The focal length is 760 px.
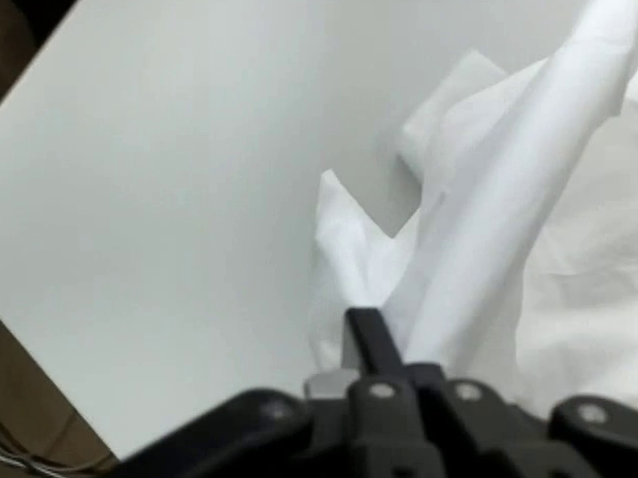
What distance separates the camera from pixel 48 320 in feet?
1.63

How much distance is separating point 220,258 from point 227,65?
4.71 inches

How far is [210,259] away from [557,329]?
20.5 centimetres

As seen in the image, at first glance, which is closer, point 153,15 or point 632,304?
point 632,304

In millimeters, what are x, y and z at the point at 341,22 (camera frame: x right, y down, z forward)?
(12, -128, 457)

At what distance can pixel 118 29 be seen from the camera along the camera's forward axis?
1.610 ft

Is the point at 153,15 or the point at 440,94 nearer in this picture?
the point at 440,94

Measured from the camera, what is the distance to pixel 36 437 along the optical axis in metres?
1.31

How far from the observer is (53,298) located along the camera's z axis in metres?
0.50

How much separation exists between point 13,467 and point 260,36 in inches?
43.95

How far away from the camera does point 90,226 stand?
492 millimetres

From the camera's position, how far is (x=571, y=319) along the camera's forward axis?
40.4cm

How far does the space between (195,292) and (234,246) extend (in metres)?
0.04

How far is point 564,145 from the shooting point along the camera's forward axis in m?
0.17

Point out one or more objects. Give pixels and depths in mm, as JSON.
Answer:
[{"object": "tissue", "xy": [510, 193], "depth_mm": 166}, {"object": "table", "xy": [160, 161], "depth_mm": 481}]

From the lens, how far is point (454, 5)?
0.44 m

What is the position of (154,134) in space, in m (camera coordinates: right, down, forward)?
(-0.107, -0.067, 0.483)

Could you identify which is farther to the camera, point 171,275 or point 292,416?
point 171,275
